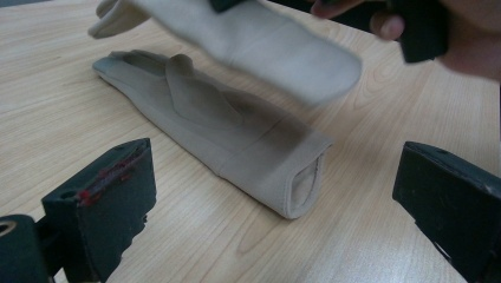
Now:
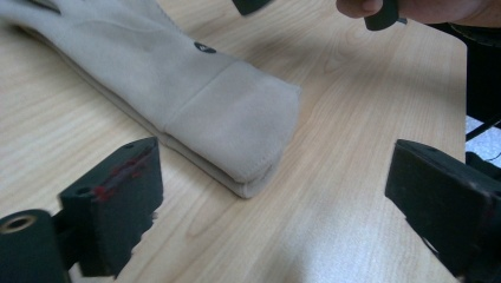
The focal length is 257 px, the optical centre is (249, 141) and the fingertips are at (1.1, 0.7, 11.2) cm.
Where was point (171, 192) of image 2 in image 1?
[223, 215]
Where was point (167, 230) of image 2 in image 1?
[220, 246]
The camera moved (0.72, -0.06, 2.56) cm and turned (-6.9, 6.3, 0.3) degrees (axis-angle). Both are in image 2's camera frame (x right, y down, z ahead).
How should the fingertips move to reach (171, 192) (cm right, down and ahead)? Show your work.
Same point in image 1: (223, 215)
Lens distortion: small
With the camera's turn undone = (223, 215) rotated by (6.9, -6.3, -0.3) degrees = (195, 184)
Shift in x = 195 - 171 = 24 px
Pixels from centre = 195 - 249 = -54 px
Depth = (focal length · move right - pixels from centre · move ahead) / shift = (257 · 0.72 - (-54) · 2.56) / 24 = (185.04 - (-138.24)) / 24 = 323.28 / 24 = 13.5 cm
Right of the camera = (x - centre x) · depth / focal length = (171 - 249) · 13.5 / 257 = -4.1 cm
Down from the camera = (y - centre y) · depth / focal length = (192 - 141) · 13.5 / 257 = 2.7 cm
Offset = (right, down, depth) - fingertips = (-4.1, 2.7, 13.5) - (1.1, 0.7, 11.2) = (-5.2, 2.0, 2.3) cm
Between the fingers? no
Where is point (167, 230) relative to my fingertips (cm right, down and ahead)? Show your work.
Same point in image 1: (220, 246)
Lens distortion: small
With the camera's turn undone = (220, 246) rotated by (6.9, -6.3, -0.3) degrees = (193, 213)
Shift in x = 193 - 167 = 26 px
Pixels from centre = 193 - 249 = -56 px
Depth = (focal length · move right - pixels from centre · move ahead) / shift = (257 · 0.72 - (-56) · 2.56) / 26 = (185.04 - (-143.36)) / 26 = 328.4 / 26 = 12.6 cm
Right of the camera = (x - centre x) · depth / focal length = (167 - 249) · 12.6 / 257 = -4.0 cm
Down from the camera = (y - centre y) · depth / focal length = (230 - 141) · 12.6 / 257 = 4.4 cm
Offset = (right, down, depth) - fingertips = (-4.0, 4.4, 12.6) - (1.1, 0.7, 11.2) = (-5.1, 3.7, 1.4) cm
Between the fingers? no
